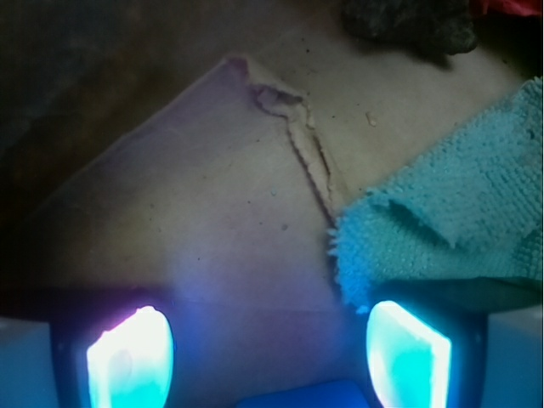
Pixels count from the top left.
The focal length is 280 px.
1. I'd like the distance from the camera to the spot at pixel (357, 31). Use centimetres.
9.4 cm
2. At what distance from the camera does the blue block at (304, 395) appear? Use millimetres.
87 mm
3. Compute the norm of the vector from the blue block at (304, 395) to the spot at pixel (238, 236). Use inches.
2.2 in
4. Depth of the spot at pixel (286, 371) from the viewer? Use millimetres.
90 mm
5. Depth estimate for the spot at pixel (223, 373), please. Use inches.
3.6 in
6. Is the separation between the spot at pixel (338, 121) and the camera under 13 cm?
yes
